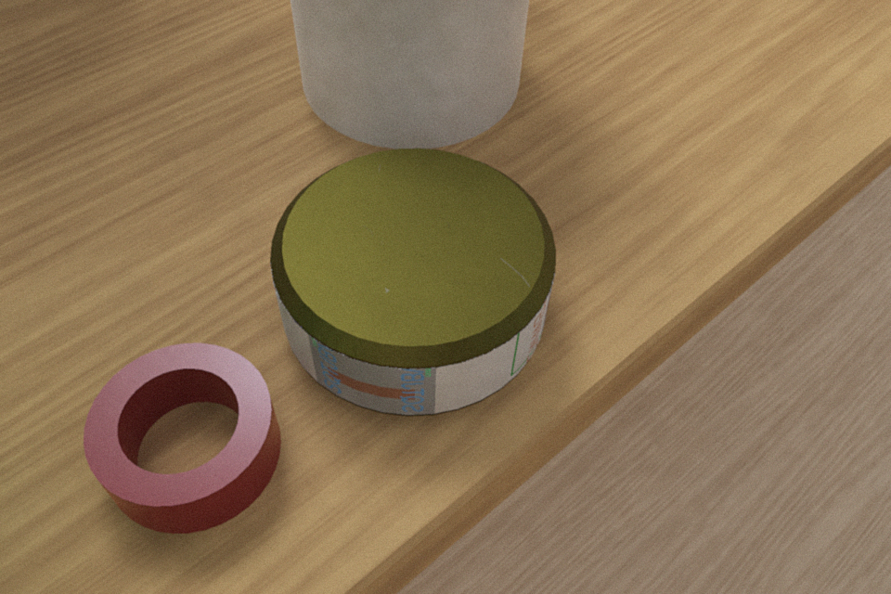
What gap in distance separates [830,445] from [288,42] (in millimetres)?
960

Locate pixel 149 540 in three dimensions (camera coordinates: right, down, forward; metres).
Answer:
(-0.079, 0.065, 0.213)

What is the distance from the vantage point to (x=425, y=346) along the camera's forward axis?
211 mm

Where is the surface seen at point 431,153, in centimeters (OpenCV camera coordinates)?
(-0.5, -4.6, 25.5)

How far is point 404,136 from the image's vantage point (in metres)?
0.30

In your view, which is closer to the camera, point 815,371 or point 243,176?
point 243,176

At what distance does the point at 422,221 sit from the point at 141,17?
203mm

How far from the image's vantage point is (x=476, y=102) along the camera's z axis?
11.78 inches

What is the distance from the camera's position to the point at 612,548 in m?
0.96

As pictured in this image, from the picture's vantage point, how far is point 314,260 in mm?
227

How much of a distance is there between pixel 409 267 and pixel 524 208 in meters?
0.04

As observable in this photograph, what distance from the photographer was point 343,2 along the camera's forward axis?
0.26 m

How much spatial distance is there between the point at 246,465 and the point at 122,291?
91 mm

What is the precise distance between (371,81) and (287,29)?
0.301ft

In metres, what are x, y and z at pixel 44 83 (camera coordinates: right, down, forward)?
(-0.165, -0.088, 0.326)

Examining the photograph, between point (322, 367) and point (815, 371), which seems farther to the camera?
point (815, 371)

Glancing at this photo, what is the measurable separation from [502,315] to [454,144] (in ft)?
0.37

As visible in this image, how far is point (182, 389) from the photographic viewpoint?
231 millimetres

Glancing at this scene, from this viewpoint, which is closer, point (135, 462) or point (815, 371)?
point (135, 462)

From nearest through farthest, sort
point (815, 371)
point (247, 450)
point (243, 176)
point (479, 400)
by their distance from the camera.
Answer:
point (247, 450)
point (479, 400)
point (243, 176)
point (815, 371)

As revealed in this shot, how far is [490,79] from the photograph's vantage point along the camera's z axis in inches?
11.63

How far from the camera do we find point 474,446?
0.23m

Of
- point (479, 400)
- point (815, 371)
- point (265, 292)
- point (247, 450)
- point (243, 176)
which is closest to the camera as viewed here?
point (247, 450)
